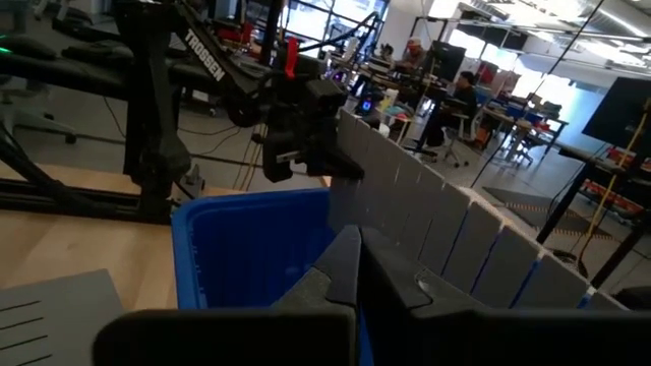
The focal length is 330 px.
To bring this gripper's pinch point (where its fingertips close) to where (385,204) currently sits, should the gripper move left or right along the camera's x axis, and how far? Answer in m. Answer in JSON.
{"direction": "right", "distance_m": 0.055}

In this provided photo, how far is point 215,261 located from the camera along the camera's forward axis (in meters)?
0.441

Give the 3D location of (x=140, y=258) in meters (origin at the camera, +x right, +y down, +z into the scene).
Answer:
(-0.331, 0.132, 0.575)

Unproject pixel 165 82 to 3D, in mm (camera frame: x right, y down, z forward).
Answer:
(-302, -187, 604)

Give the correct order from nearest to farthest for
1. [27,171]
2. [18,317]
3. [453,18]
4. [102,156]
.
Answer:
[18,317], [27,171], [102,156], [453,18]

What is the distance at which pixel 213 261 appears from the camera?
1.440 feet

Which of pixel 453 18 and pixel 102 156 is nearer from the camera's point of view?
pixel 102 156

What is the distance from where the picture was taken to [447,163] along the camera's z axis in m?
4.309

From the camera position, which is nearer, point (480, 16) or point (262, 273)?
point (262, 273)

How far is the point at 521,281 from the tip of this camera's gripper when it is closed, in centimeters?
16.9

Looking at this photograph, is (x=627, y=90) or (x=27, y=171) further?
(x=627, y=90)

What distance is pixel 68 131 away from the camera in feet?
8.323

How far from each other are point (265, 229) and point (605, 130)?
2.423 meters

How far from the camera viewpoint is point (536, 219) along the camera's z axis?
341.9 cm

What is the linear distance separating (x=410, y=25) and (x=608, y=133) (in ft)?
12.285

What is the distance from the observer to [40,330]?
0.422 meters

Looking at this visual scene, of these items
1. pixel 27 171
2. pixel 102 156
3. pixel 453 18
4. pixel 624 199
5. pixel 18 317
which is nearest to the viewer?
pixel 18 317

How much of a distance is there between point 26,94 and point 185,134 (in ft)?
3.823

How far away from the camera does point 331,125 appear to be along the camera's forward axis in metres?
0.468

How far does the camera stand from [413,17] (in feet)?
16.402

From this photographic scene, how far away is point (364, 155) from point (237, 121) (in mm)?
232

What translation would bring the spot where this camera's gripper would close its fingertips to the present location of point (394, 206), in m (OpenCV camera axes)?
(0.062, 0.007, 0.252)

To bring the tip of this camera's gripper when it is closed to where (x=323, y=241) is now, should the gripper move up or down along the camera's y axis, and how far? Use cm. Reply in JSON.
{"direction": "down", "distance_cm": 7.4}

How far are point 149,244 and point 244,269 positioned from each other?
25.5 centimetres

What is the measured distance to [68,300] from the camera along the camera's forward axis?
46.9 cm

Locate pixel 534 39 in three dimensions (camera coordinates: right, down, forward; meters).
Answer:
(3.139, -2.204, 4.939)

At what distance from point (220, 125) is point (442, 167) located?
2.728 m
